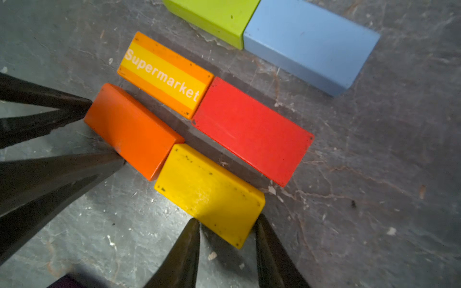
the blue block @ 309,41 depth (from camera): 82 millimeters
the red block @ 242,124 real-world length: 60 millimeters
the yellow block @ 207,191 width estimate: 31 millimeters
